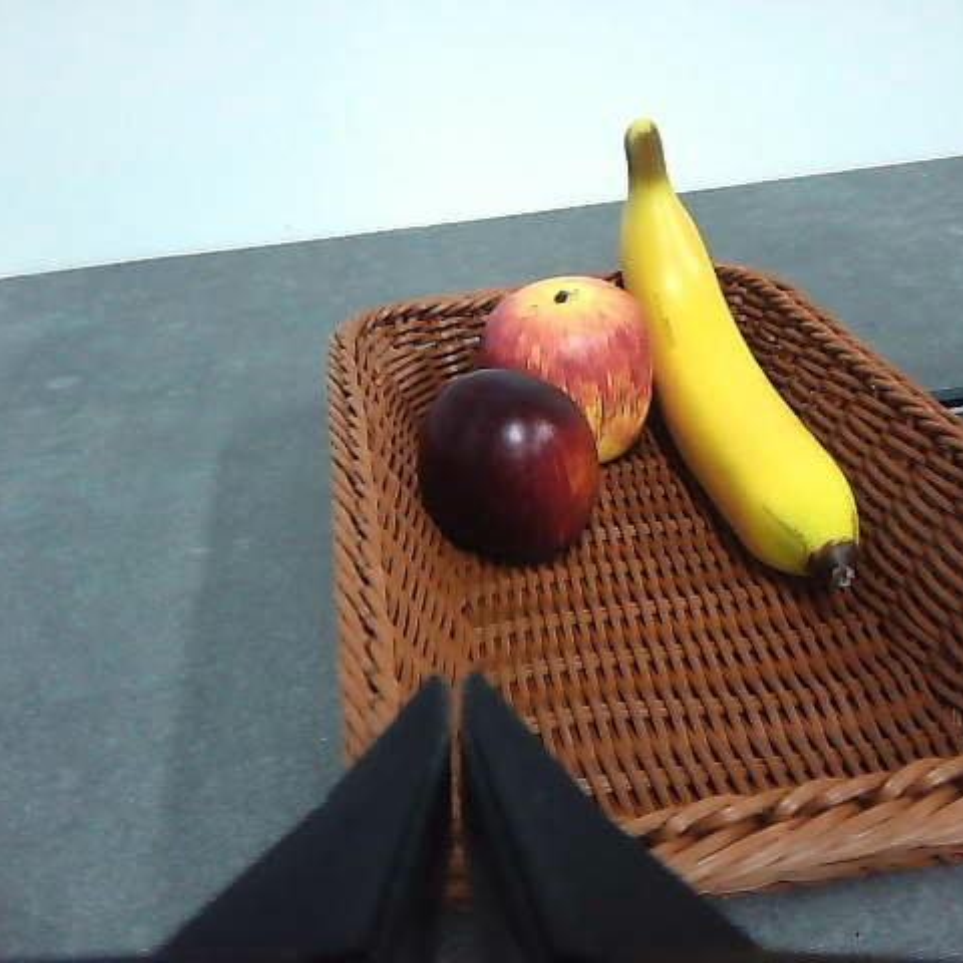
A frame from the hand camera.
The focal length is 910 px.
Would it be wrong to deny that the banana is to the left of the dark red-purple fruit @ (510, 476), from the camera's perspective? no
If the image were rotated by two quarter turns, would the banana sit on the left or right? left
